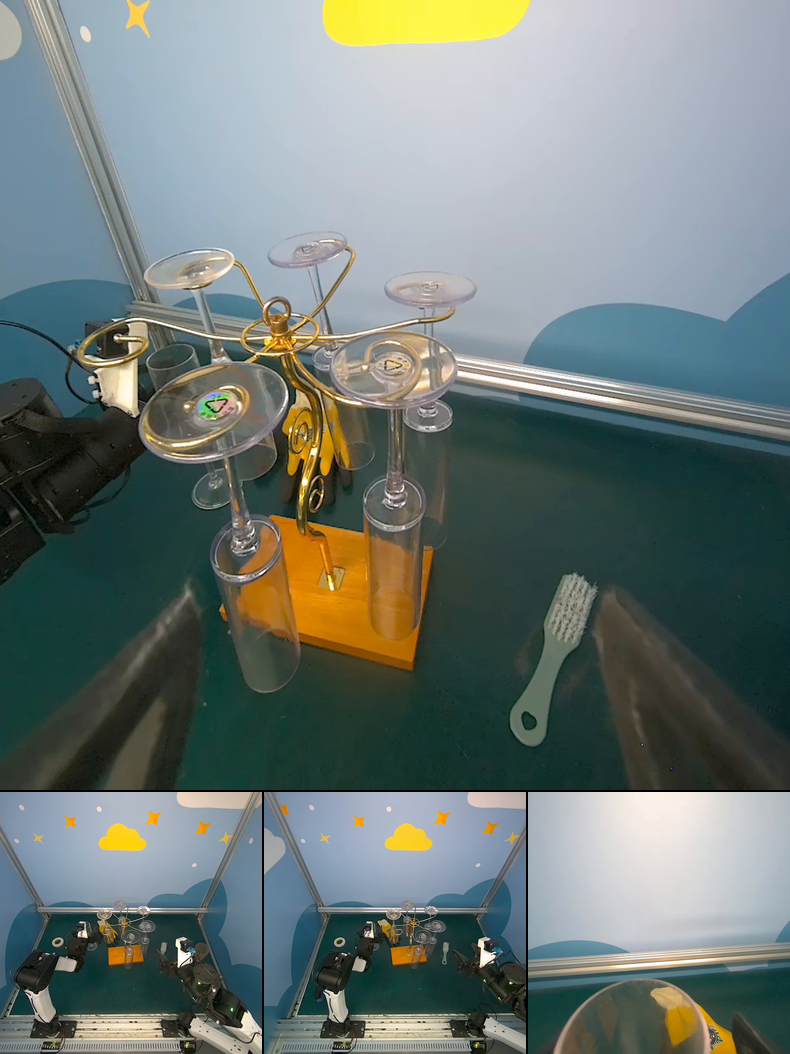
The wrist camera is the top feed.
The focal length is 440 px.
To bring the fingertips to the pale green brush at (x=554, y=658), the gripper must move 0.165 meters right, 0.351 meters down and 0.201 meters forward.
